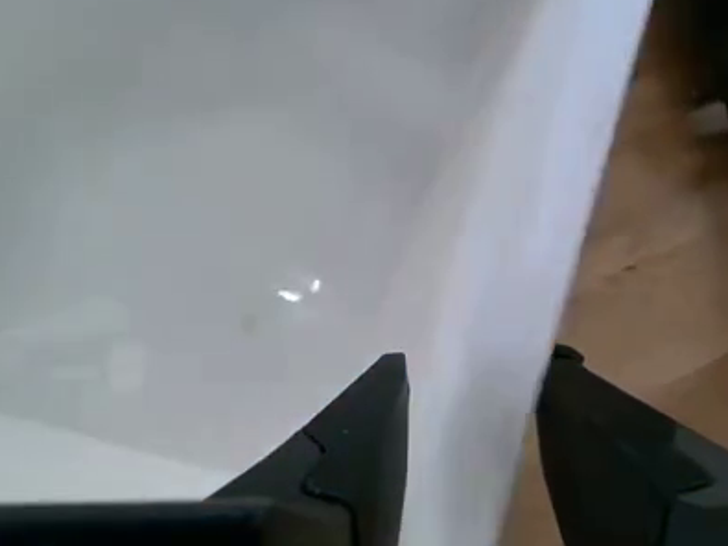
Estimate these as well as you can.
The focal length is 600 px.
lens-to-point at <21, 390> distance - 14.9 centimeters.
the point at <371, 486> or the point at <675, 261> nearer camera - The point at <371, 486>.
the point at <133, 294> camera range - 15.7 centimeters.
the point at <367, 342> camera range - 17.1 centimeters.
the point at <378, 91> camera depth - 17.7 centimeters.
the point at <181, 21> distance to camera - 16.5 centimeters.
